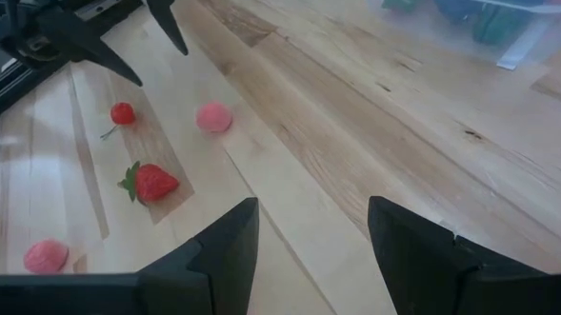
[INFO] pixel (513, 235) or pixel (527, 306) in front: pixel (527, 306)
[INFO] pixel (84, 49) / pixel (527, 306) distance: 32.0 centimetres
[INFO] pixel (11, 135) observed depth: 46.1 centimetres
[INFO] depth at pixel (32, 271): 27.7 centimetres
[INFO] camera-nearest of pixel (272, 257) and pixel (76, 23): pixel (272, 257)
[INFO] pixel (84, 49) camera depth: 26.3 centimetres
